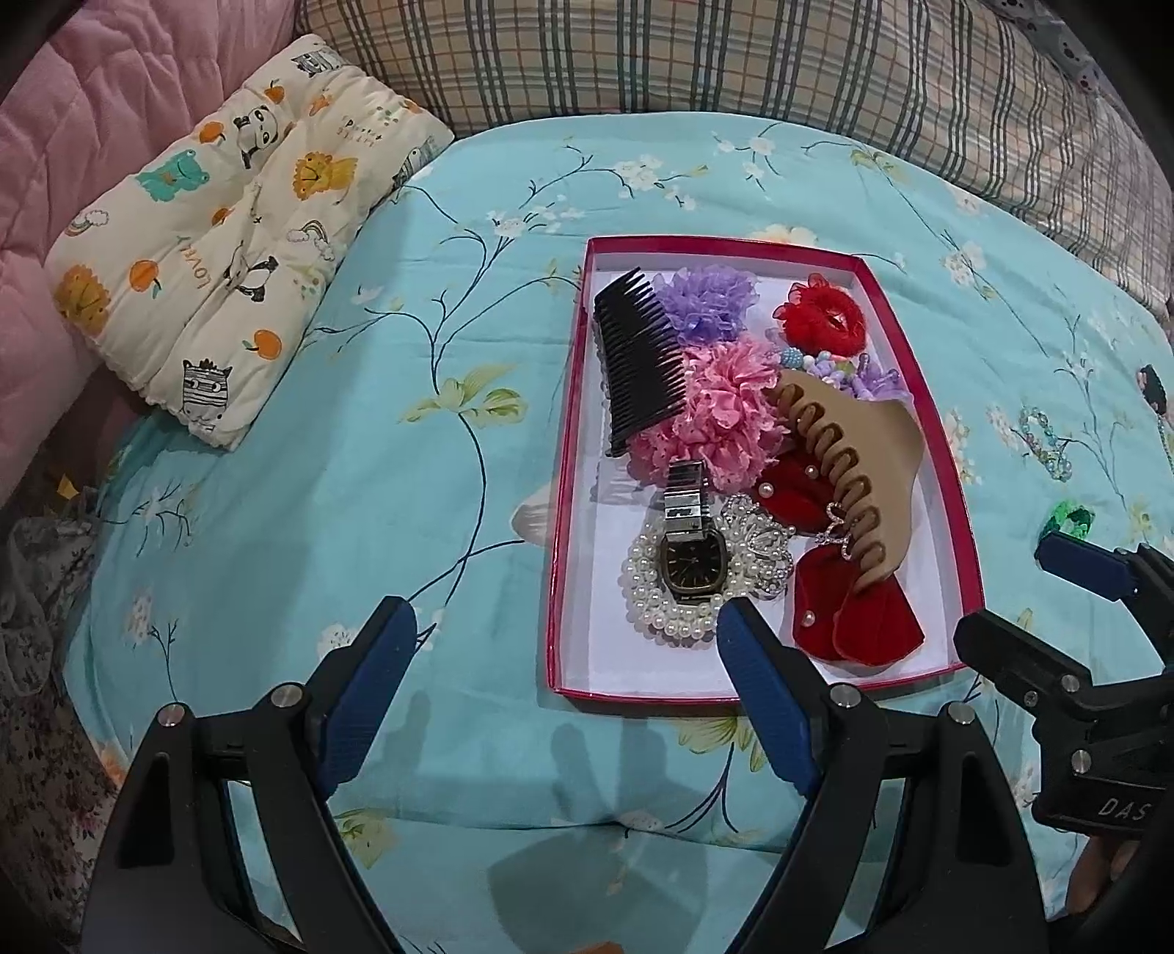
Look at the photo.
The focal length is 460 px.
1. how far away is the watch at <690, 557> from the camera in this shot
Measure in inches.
7.4 inches
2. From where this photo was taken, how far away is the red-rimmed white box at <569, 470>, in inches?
8.1 inches
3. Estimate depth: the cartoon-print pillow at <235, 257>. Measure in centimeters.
25.8 centimeters
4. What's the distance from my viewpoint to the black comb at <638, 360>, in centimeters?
23.0 centimeters
